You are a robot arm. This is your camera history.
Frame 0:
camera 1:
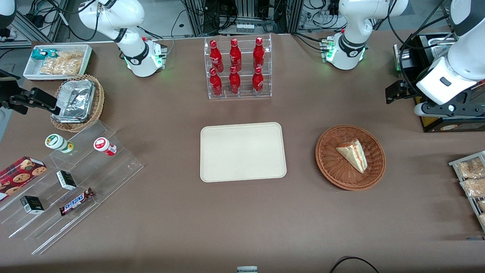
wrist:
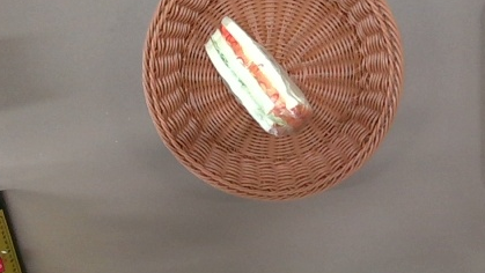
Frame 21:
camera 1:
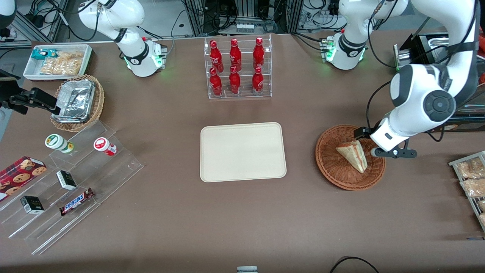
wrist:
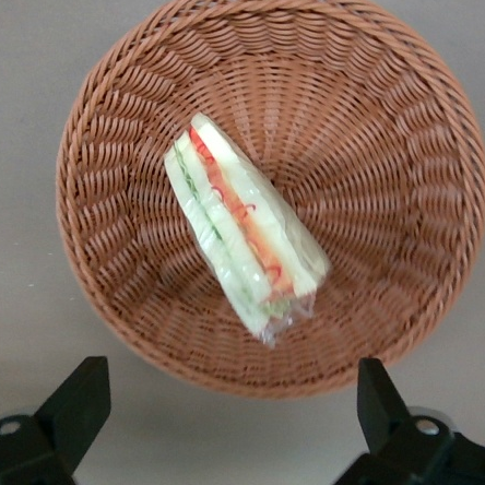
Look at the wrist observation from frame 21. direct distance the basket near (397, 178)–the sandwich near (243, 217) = 14cm
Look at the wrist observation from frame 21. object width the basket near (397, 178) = 29cm
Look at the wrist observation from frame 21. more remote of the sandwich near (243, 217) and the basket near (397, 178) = the basket
